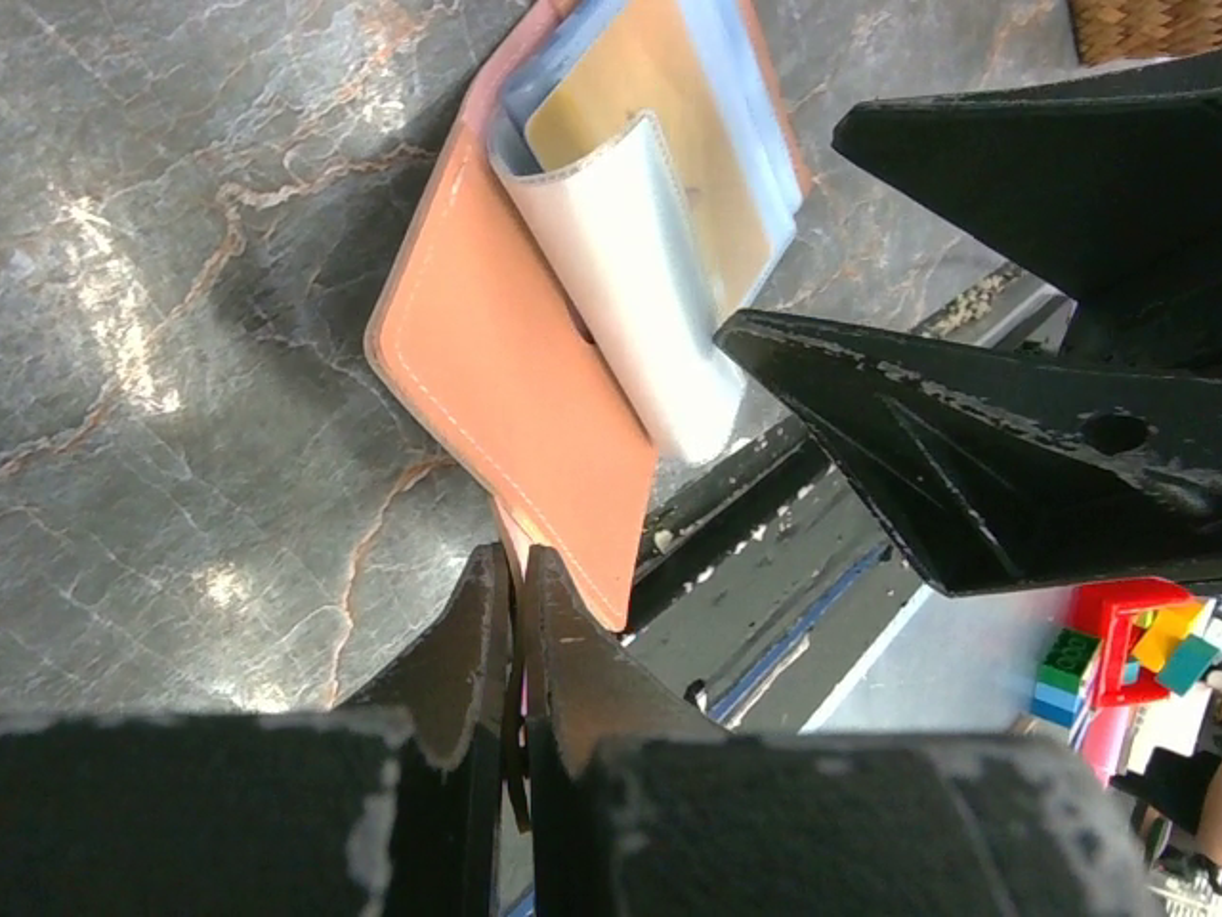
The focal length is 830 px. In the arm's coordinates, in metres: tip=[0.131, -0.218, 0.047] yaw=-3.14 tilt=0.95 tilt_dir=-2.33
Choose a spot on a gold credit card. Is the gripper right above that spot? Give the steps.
Gold credit card: at (638, 75)
Going straight down, the gripper lands at: (389, 514)
Offset right in the image ≈ 0.056 m
Offset up in the image ≈ 0.092 m
Image right, in the arm's axes = (cos(yaw), sin(yaw)) = (cos(-3.14), sin(-3.14)) = (-1.000, -0.002)
Image up, in the arm's axes = (-sin(yaw), cos(yaw)) = (0.002, -1.000)
Move = offset right × image right + offset up × image up = 0.056 × (-1.000, -0.002) + 0.092 × (0.002, -1.000) = (-0.056, -0.092) m
Goal = tip + move = (0.131, -0.218) + (-0.056, -0.092) = (0.075, -0.310) m
Distance to move = √((-0.056)² + (-0.092)²) = 0.108 m
Lined up (within 0.02 m)? 0.108 ≥ 0.02, so no
